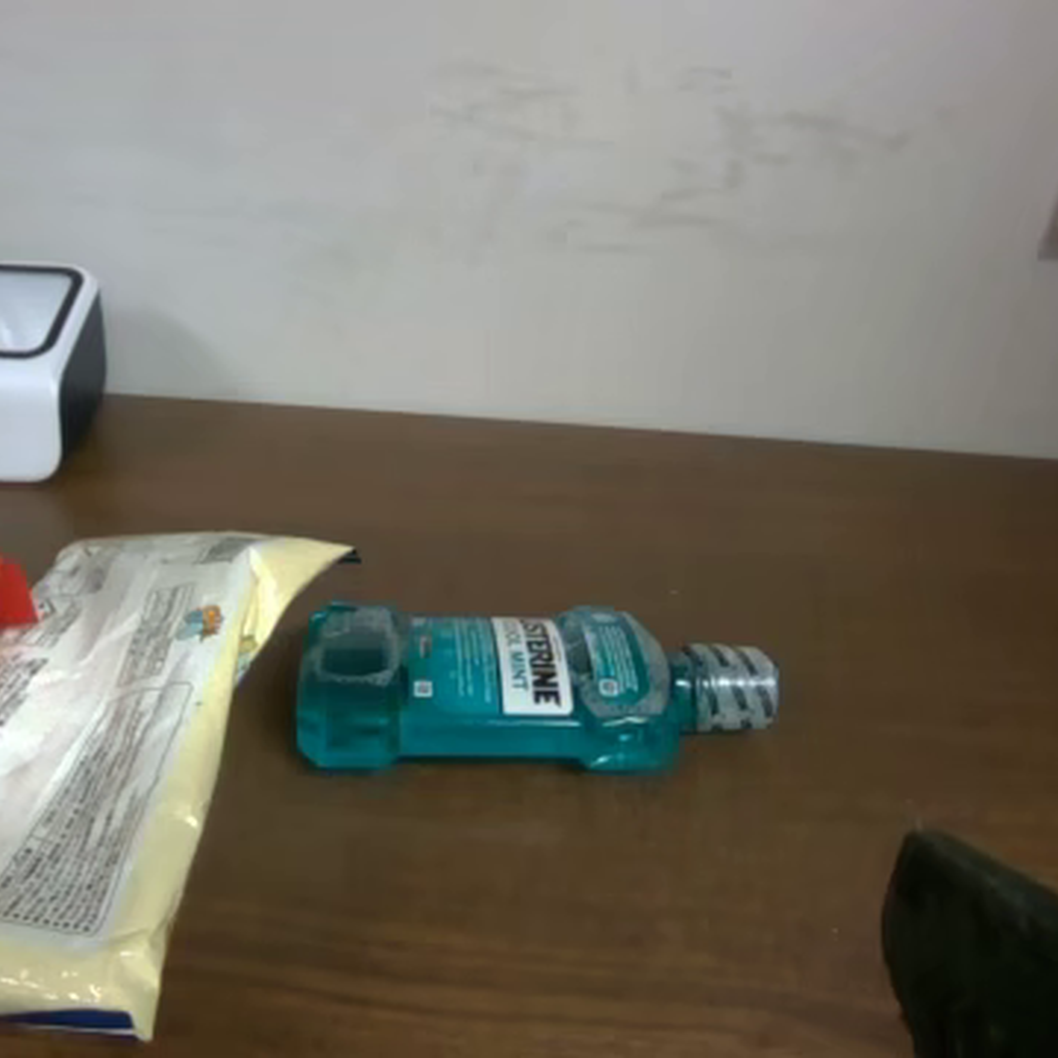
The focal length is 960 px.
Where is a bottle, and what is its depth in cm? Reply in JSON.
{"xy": [521, 689], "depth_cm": 33.4}
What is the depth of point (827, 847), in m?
0.32
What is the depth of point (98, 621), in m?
0.35
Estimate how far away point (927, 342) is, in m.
0.59
